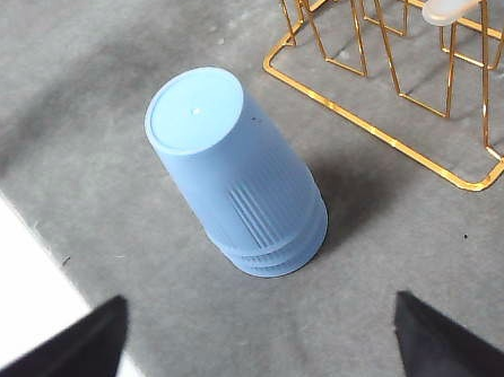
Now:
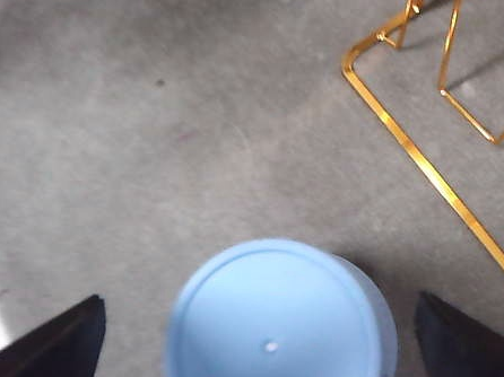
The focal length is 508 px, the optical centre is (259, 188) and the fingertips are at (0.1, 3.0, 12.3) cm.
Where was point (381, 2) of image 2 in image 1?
[280, 26]
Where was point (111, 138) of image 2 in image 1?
[124, 151]
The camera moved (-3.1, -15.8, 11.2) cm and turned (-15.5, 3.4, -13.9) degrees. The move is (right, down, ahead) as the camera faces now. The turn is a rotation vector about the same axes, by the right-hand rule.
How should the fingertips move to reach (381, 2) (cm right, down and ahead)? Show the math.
In image 1: (280, 26)
Lens distortion: small
Corrected for the turn = (280, 26) rotated by (15.5, -3.4, 13.9) degrees = (312, -134)
Shift in y = -134 - 2 = -136 px
Pixels from centre = -134 - 188 = -322 px
Depth = (focal length × move down - pixels from centre × move ahead) / shift = (508 × (-15.8) - (-322) × 11.2) / (-136) = (-8026.4 - (-3606.4)) / (-136) = -4420 / (-136) = 32.5 cm
Right of the camera = (x - centre x) × depth / focal length = (381 - 259) × 32.5 / 508 = 7.8 cm
Down from the camera = (y - centre y) × depth / focal length = (2 - 188) × 32.5 / 508 = -11.9 cm
From the fingertips = (right, down, depth) - fingertips = (7.8, -11.9, 32.5) - (0.1, 3.0, 12.3) = (7.7, -14.9, 20.2) cm
Would closing now pinch that exact spot? no
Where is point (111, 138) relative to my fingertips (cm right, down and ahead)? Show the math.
In image 1: (124, 151)
Lens distortion: small
Corrected for the turn = (124, 151) rotated by (15.5, -3.4, 13.9) degrees = (112, -33)
Shift in y = -33 - 138 = -171 px
Pixels from centre = -33 - 188 = -221 px
Depth = (focal length × move down - pixels from centre × move ahead) / shift = (508 × (-15.8) - (-221) × 11.2) / (-171) = (-8026.4 - (-2475.2)) / (-171) = -5551.2 / (-171) = 32.5 cm
Right of the camera = (x - centre x) × depth / focal length = (111 - 259) × 32.5 / 508 = -9.5 cm
Down from the camera = (y - centre y) × depth / focal length = (138 - 188) × 32.5 / 508 = -3.2 cm
From the fingertips = (right, down, depth) - fingertips = (-9.5, -3.2, 32.5) - (0.1, 3.0, 12.3) = (-9.6, -6.2, 20.2) cm
Would closing now pinch that exact spot? no
